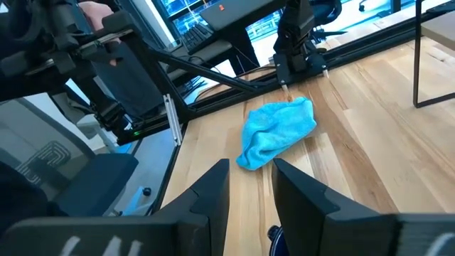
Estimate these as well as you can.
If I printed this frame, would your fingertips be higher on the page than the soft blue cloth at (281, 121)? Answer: No.
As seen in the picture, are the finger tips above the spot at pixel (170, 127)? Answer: No.
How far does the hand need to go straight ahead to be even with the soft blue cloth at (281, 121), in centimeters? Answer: About 35.3 centimeters.
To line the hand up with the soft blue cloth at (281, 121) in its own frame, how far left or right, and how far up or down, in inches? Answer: 3.6 inches to the right and 3.9 inches down.
